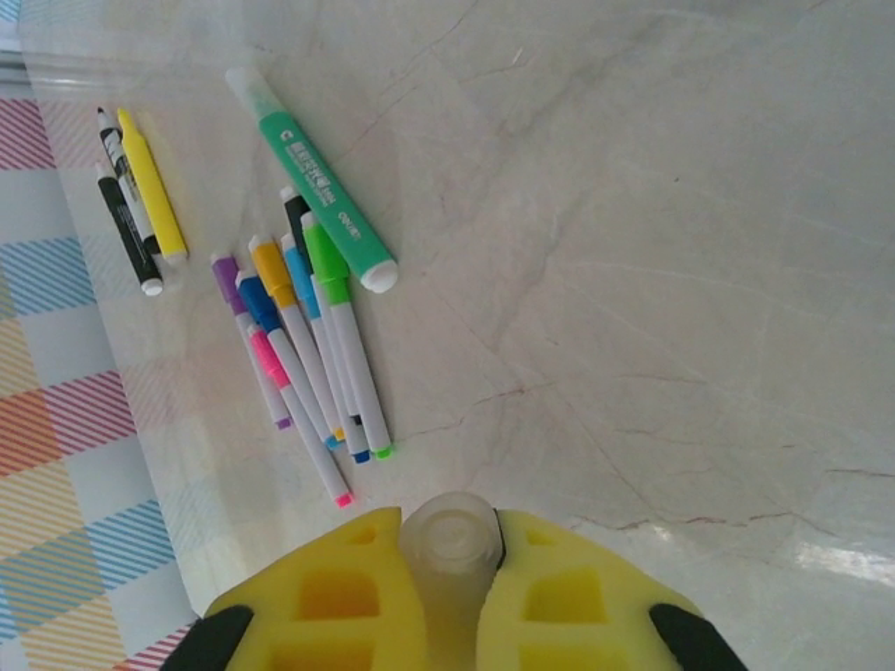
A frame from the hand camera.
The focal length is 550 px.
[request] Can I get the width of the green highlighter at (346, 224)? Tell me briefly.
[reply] 0.6 in or so.
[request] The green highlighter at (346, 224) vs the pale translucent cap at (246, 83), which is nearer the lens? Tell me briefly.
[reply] Should be the green highlighter.
